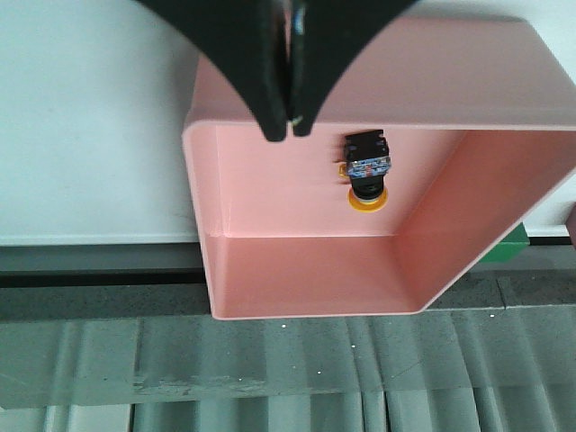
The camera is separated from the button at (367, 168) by 37.7 centimetres.
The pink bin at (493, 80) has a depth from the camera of 25.6 centimetres.
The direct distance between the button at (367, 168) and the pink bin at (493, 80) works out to 13.6 centimetres.
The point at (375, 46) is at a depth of 26.4 centimetres.
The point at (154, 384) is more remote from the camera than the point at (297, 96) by 75.7 centimetres.
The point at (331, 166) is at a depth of 42.2 centimetres.
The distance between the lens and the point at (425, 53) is 26.5 centimetres.
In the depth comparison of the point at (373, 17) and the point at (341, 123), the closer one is the point at (373, 17).
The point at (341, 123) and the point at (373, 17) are 16.6 centimetres apart.
